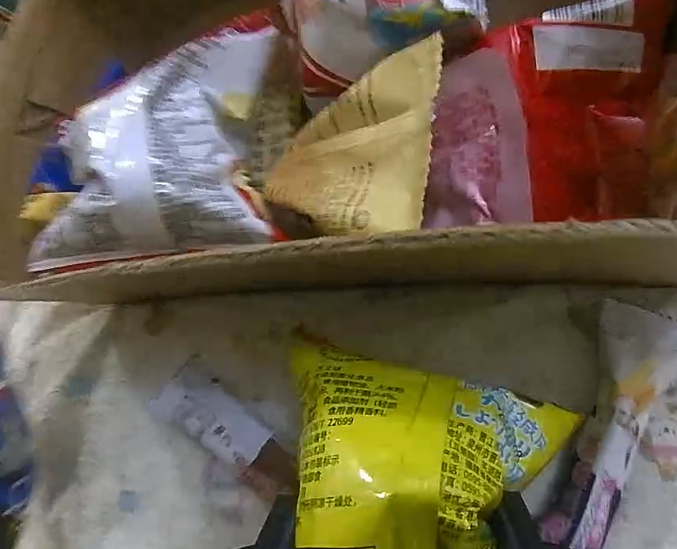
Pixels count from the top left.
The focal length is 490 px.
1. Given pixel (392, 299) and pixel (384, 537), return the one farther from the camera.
It would be pixel (392, 299).
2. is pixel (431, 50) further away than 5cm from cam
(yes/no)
Yes
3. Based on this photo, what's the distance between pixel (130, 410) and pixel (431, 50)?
Just about 18.8cm.
